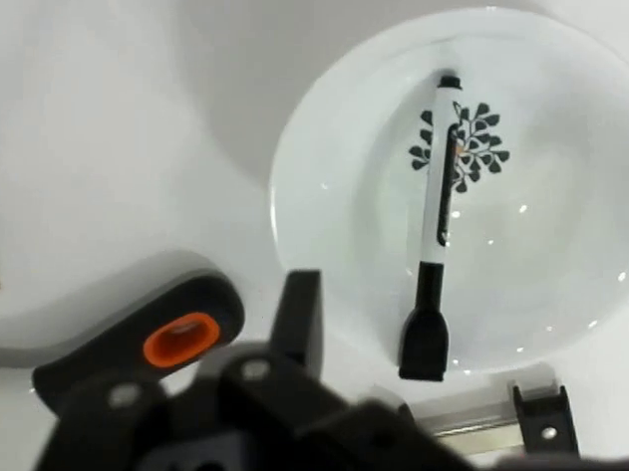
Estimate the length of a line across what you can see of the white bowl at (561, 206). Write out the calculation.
Actual span: about 13.3 cm
Edge pixels: (350, 305), (616, 57)
Apparent span = sqrt((616 - 350)^2 + (305 - 57)^2) = 364 px
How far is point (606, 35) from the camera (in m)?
0.299
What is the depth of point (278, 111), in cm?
30.7
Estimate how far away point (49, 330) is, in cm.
35.9
